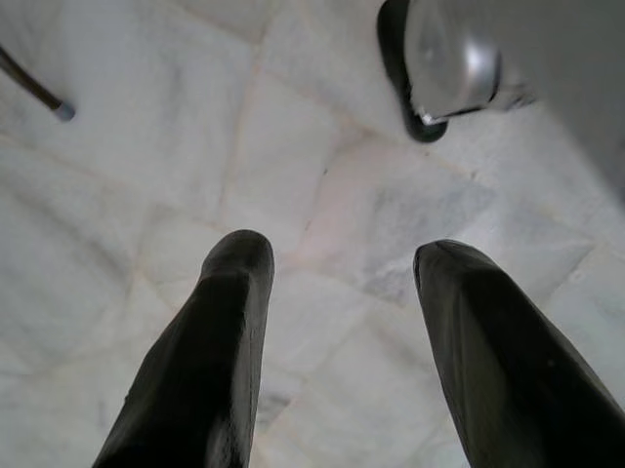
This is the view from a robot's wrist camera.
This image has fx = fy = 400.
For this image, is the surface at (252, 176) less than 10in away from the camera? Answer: Nope.
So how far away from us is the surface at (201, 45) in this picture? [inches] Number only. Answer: 21.8
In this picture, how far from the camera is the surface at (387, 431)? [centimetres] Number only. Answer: 83.6
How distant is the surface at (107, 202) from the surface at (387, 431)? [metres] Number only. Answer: 0.709
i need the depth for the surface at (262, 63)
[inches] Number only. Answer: 21.9
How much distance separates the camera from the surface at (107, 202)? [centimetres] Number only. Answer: 66.5
